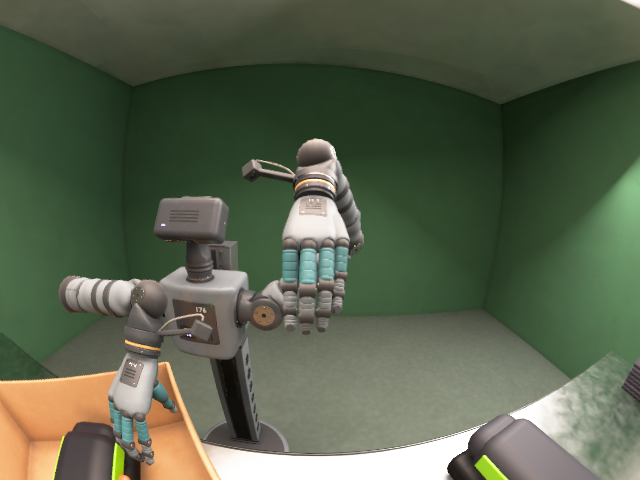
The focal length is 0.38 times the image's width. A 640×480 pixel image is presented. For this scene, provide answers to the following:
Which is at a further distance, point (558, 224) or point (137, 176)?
point (137, 176)

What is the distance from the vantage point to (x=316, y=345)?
6.970 ft

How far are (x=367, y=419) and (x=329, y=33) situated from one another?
2.950 metres

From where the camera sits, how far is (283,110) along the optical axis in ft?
7.380

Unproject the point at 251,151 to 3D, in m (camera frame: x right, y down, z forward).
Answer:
(-0.700, -0.904, 2.321)

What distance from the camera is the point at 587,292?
1173mm

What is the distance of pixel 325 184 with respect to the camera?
321 millimetres

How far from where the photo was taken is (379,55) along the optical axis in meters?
1.863

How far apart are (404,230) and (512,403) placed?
201.1 cm

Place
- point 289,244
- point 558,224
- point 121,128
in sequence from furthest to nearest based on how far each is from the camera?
point 121,128, point 558,224, point 289,244

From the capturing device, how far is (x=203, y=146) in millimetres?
2283

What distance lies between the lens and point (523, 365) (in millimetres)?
1526

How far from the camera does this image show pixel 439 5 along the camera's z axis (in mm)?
977

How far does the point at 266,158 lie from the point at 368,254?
57.51 inches

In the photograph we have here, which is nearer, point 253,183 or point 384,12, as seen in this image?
point 384,12

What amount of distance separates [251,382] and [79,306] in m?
0.759

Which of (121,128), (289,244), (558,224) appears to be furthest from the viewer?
(121,128)

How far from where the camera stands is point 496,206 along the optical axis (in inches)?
99.24

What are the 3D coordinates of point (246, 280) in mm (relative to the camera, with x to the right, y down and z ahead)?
(-207, 114, 661)

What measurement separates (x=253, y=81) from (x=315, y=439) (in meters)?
3.132

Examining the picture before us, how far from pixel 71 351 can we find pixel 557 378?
4489mm

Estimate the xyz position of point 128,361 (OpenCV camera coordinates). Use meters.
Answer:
(-0.273, 0.173, 0.243)
